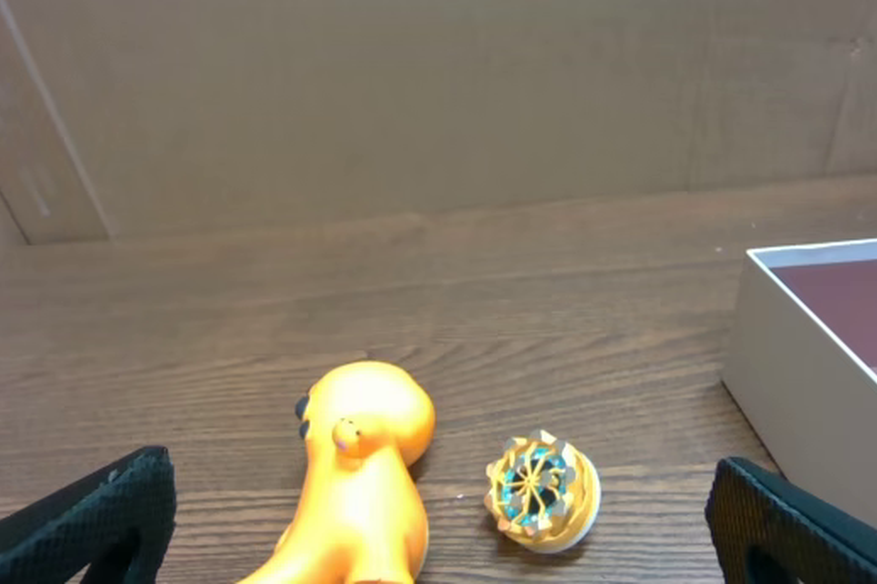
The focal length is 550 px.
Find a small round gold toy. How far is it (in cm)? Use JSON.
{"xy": [542, 498], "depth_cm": 24.5}
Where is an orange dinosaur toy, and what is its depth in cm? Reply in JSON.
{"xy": [354, 539], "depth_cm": 20.2}
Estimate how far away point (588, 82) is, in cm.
54.0
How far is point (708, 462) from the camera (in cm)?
28.8
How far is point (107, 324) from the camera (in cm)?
47.5
